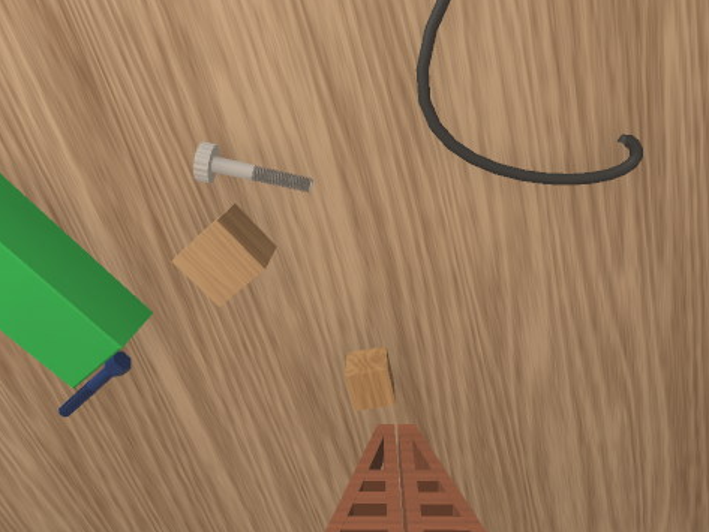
Estimate the distance between the camera and the bolt near (215, 162). Answer in centimetres.
Answer: Somewhere near 22.9 cm.
What's the 3D distance the cube near (370, 378) to the block near (227, 255) in centimetres?
Answer: I'd say 10.2 cm.
In this picture, how far from the camera is pixel (585, 197) in centimetres?
Answer: Depth: 24.4 cm.
Work out whether pixel (180, 68) or the cube near (370, 378) is the more distant one.
Answer: The more distant is the cube near (370, 378).
Is pixel (188, 280) more than 14 cm from where the picture was taken? (Y/N)
Answer: Y
Depth reading at the block near (227, 255) in centimetres?
Answer: 22.7 cm or so.
